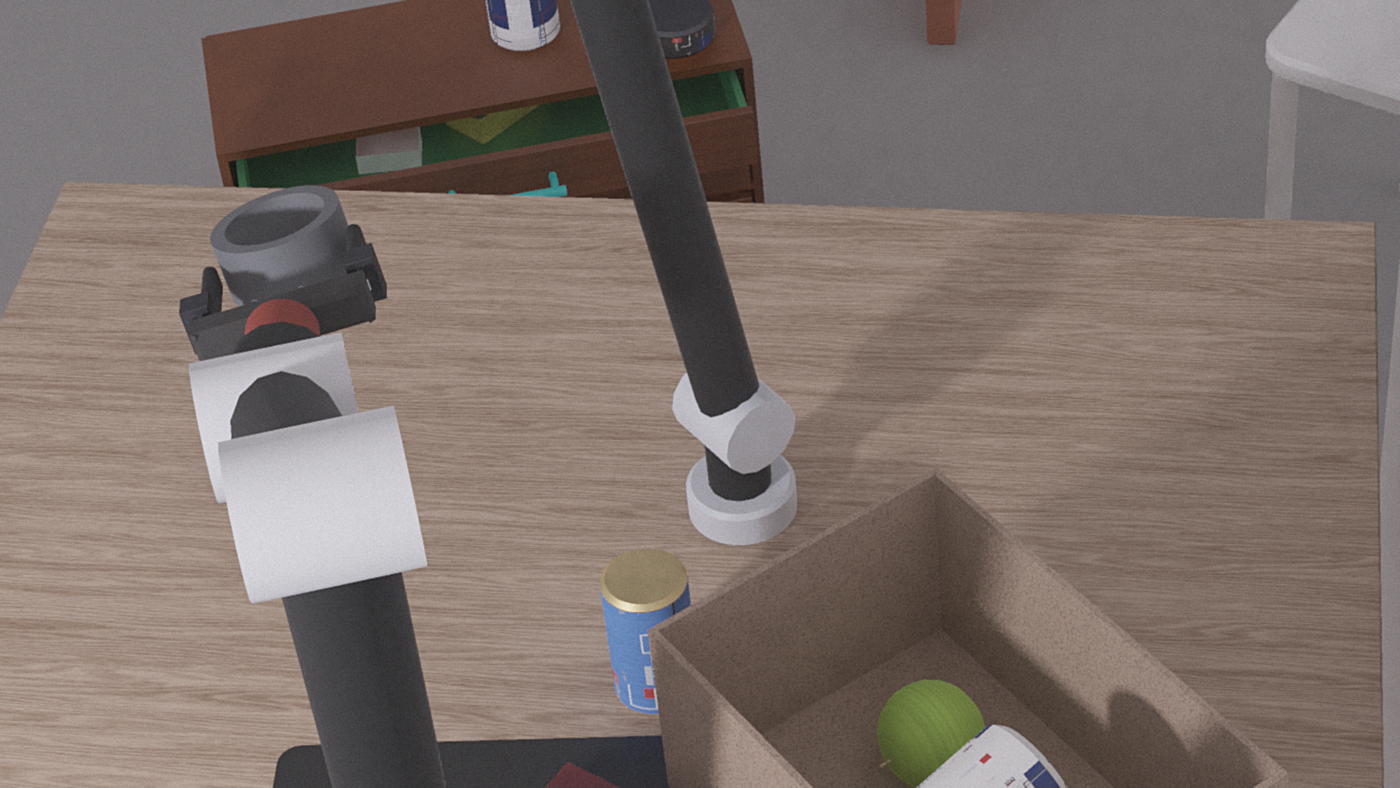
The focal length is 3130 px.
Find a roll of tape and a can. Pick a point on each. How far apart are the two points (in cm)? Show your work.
Roll of tape: at (281, 242), depth ≈ 223.7 cm
Can: at (635, 610), depth ≈ 231.5 cm
Difference in the image plane ≈ 36.7 cm
Depth difference = 231.5 - 223.7 = 7.8 cm
Distance = √(difference in the image plane² + depth difference²) = √(36.7² + 7.8²) = 37.5 cm
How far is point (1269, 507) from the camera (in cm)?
250.6
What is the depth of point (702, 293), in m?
2.344
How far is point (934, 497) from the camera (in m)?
2.336
